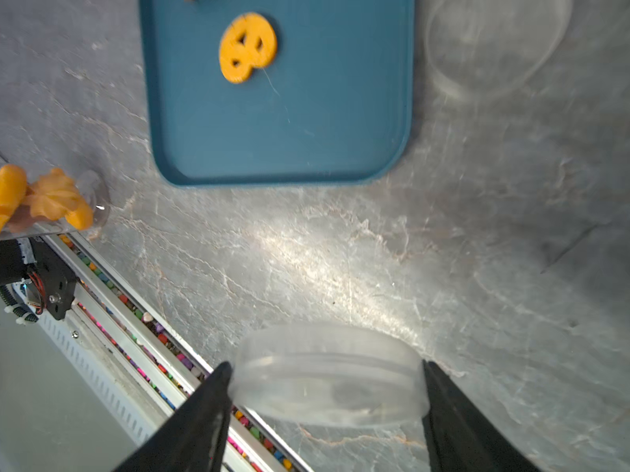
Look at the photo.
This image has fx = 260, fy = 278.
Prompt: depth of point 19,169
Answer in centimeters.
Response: roughly 24.9 cm

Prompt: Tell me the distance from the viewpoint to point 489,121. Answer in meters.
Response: roughly 0.146 m

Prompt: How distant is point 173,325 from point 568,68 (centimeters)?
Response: roughly 35.5 cm

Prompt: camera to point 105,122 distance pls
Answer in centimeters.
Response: roughly 28.3 cm

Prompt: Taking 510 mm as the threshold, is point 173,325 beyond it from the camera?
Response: no

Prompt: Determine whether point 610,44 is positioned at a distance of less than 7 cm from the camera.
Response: no

